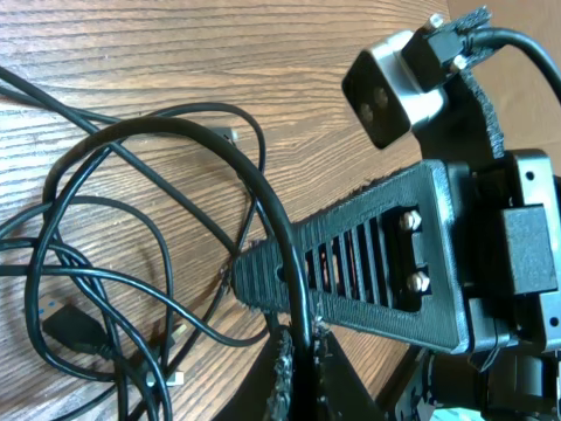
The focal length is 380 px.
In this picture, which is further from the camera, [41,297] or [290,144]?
[290,144]

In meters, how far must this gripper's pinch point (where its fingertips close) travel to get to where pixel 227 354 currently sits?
0.20

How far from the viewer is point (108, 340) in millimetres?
213

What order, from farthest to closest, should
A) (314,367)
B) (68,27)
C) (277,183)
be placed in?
(277,183) → (68,27) → (314,367)

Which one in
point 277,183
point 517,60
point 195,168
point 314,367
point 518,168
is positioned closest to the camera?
point 314,367

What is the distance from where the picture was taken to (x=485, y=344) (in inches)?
4.69

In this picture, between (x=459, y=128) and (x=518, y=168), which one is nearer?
(x=518, y=168)

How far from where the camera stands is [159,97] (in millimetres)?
268

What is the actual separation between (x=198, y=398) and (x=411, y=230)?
0.21 metres

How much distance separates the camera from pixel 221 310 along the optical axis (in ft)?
0.93

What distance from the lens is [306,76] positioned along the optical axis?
0.39 meters

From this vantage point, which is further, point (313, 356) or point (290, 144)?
point (290, 144)

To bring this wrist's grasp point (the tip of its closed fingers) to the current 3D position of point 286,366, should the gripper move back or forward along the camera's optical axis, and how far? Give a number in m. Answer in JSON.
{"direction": "back", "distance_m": 0.024}

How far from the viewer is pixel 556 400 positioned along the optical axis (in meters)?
0.33

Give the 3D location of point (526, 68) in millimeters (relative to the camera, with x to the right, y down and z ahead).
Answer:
(514, -297, 750)

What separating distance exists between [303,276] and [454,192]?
6.6 centimetres

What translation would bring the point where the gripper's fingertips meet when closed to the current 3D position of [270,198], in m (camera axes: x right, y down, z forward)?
(-0.008, -0.037, -0.003)

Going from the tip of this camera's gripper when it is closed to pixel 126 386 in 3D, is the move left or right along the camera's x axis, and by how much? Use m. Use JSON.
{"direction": "left", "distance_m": 0.091}

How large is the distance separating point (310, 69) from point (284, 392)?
1.256 feet

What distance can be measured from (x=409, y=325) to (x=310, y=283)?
0.04 metres

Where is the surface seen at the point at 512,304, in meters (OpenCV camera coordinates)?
(0.076, 0.031, 0.118)

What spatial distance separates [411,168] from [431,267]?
33mm

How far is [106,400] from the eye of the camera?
0.22 meters

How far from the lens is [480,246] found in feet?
0.40

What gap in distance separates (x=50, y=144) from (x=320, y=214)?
16.8 cm

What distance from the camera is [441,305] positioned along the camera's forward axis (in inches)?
4.68

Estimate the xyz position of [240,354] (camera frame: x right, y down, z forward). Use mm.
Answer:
(-30, 110, 291)
